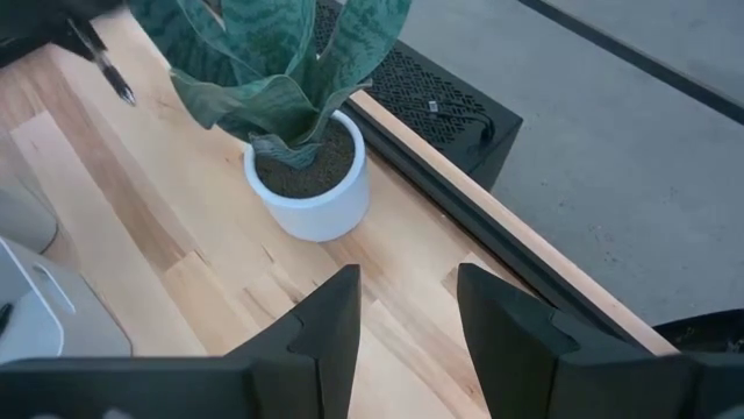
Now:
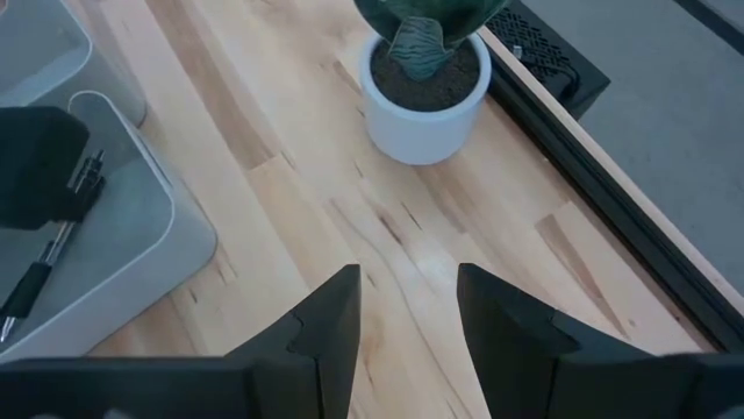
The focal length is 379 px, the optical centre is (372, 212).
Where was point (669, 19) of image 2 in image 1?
[578, 51]
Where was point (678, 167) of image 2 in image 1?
[617, 179]
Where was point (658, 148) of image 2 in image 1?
[595, 165]
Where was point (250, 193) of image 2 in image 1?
[165, 296]
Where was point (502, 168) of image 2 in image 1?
[405, 230]
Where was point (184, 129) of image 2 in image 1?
[97, 242]
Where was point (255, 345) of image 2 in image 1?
on the gripper
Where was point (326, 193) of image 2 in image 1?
[239, 283]
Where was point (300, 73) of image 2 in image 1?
[208, 170]
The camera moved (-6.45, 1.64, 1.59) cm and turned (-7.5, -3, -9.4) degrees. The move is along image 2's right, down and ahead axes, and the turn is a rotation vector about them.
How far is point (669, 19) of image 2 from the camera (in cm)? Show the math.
In image 1: (578, 51)
Lens distortion: small
Corrected for the turn = (578, 51) rotated by (7.5, 3, 9.4) degrees = (649, 24)
Disparity in x = 649 − 669 = -20 px
Pixels from centre = 649 − 372 = 277 px
Depth = (focal length × move right − pixels from centre × move ahead) / disparity = (379 × (-6.45) − 277 × 1.59) / (-20) = (-2444.55 − 440.43) / (-20) = -2884.98 / (-20) = 144.2 cm
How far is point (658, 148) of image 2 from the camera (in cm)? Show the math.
In image 1: (595, 165)
Lens distortion: small
Corrected for the turn = (595, 165) rotated by (7.5, 3, 9.4) degrees = (636, 152)
Disparity in x = 636 − 658 = -22 px
Pixels from centre = 636 − 372 = 264 px
Depth = (focal length × move right − pixels from centre × move ahead) / disparity = (379 × (-6.45) − 264 × 1.59) / (-22) = (-2444.55 − 419.76) / (-22) = -2864.31 / (-22) = 130.2 cm
